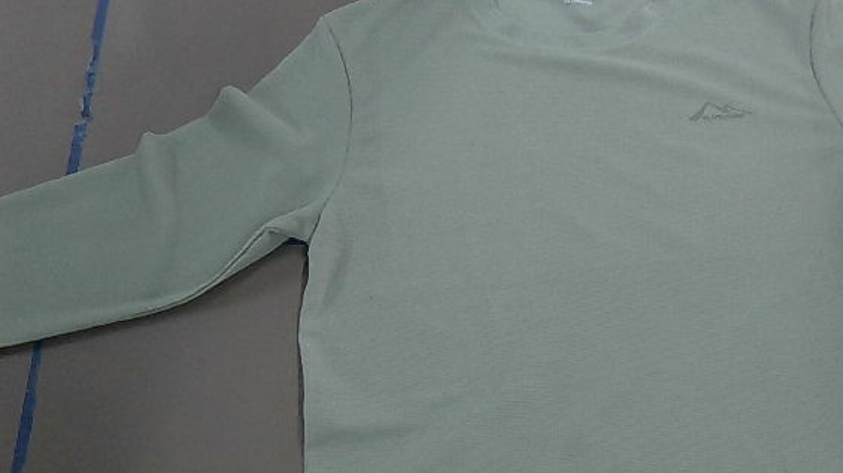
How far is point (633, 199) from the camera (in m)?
0.917
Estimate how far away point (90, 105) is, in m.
0.939
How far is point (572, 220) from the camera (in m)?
0.902
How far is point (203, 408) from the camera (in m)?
0.847
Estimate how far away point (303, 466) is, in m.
0.822
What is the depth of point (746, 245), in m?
0.898
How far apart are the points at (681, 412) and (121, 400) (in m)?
0.455
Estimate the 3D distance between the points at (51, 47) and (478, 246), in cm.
45.5
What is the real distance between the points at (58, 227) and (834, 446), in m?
0.678
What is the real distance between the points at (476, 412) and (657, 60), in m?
0.380
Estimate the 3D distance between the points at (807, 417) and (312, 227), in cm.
44.2
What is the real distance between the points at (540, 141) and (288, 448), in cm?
34.9
